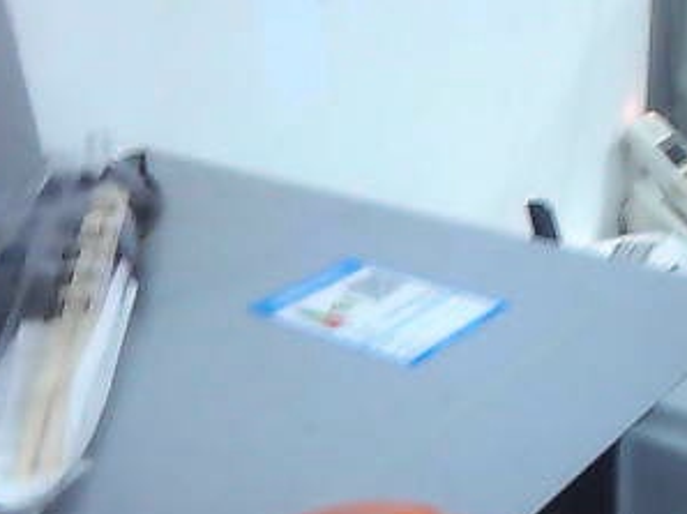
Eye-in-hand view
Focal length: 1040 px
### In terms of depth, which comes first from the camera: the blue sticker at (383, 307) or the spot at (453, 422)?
The spot at (453, 422)

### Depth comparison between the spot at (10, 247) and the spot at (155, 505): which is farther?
The spot at (10, 247)

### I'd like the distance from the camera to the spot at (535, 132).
847 mm

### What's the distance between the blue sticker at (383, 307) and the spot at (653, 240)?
661 mm

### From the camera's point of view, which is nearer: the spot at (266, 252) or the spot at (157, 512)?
The spot at (157, 512)

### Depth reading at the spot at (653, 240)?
915 mm

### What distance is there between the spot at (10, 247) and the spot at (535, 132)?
575 mm

